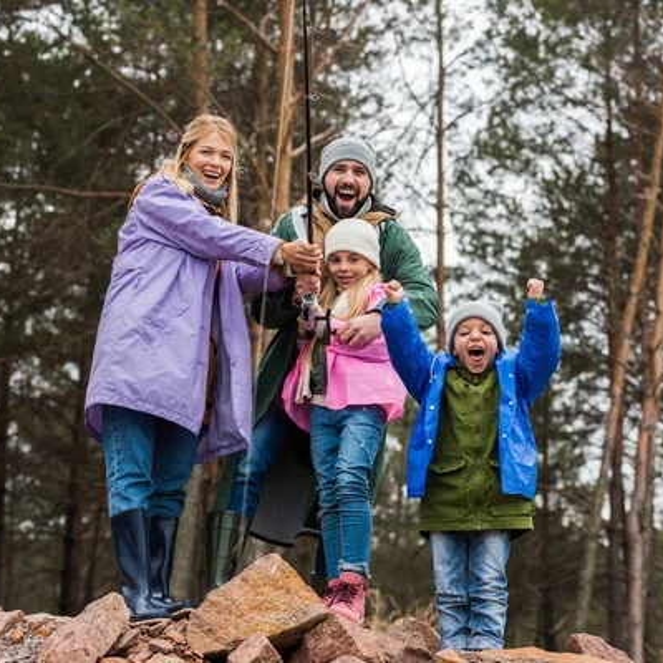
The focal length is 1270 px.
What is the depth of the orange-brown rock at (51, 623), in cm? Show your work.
Opposite edges: (26, 615), (68, 621)
Physical span ≈ 15.9 cm
Apparent span = √((68 - 26)² + (621 - 615)²) = 42 px
Depth = focal length × physical span / apparent span = 1270 × 15.9 / 42 = 480.8 cm
